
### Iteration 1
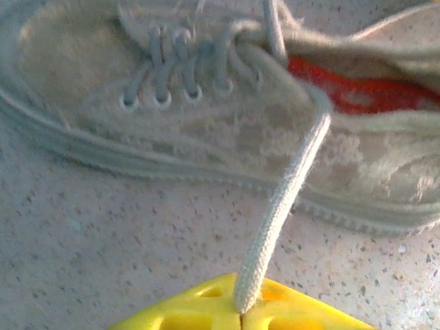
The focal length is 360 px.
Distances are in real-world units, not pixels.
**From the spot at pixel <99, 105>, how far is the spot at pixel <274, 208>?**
11.0 cm

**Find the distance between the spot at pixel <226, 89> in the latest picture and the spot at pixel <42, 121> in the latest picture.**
8.7 cm

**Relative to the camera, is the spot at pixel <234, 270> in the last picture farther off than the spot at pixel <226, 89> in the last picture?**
yes


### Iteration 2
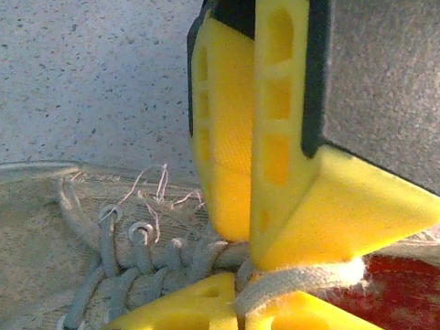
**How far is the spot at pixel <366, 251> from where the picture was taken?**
7.0 cm

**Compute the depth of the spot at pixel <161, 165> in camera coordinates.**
19.8 cm

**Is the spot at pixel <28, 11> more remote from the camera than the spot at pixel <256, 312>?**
yes

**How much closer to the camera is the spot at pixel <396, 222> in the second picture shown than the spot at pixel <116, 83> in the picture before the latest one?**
10.1 cm

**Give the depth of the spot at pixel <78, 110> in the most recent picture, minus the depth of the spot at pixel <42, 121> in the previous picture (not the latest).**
5.2 cm

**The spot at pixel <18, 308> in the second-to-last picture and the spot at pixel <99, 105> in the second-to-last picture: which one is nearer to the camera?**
the spot at pixel <99, 105> in the second-to-last picture

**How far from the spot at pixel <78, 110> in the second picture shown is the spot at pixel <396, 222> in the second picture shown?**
20.0 cm

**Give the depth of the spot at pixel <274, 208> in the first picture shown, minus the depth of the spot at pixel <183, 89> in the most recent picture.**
-14.2 cm

